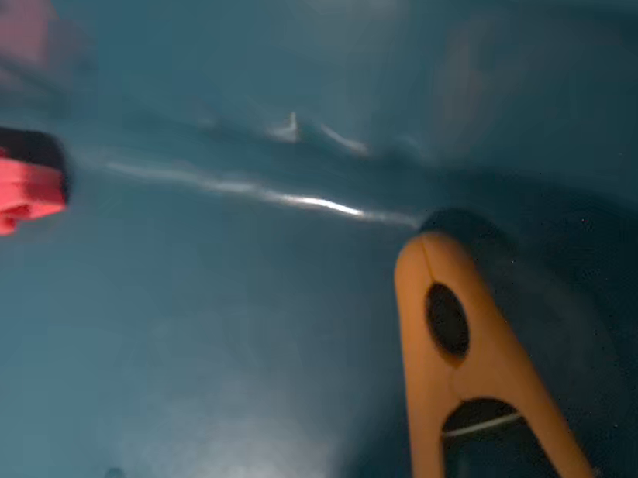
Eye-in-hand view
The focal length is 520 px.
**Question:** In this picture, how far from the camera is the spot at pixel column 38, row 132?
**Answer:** around 120 millimetres

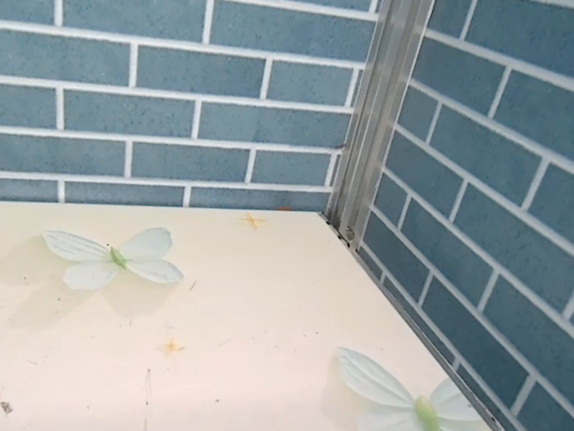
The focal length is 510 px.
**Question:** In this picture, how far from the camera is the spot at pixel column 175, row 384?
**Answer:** around 295 millimetres

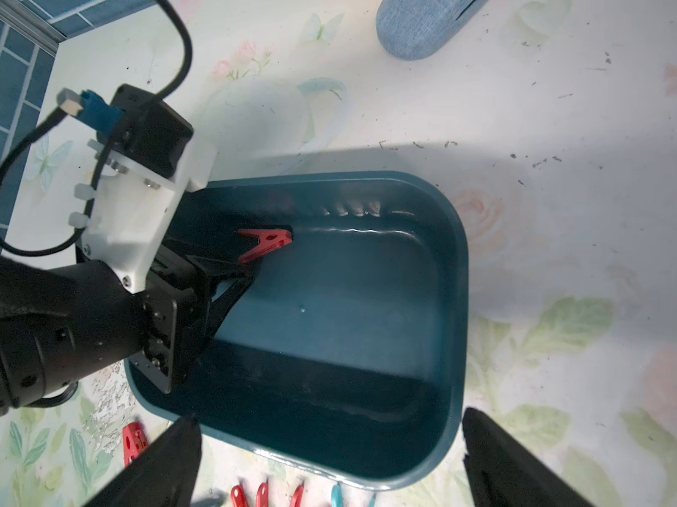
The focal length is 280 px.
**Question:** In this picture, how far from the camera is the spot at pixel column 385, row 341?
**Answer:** around 217 millimetres

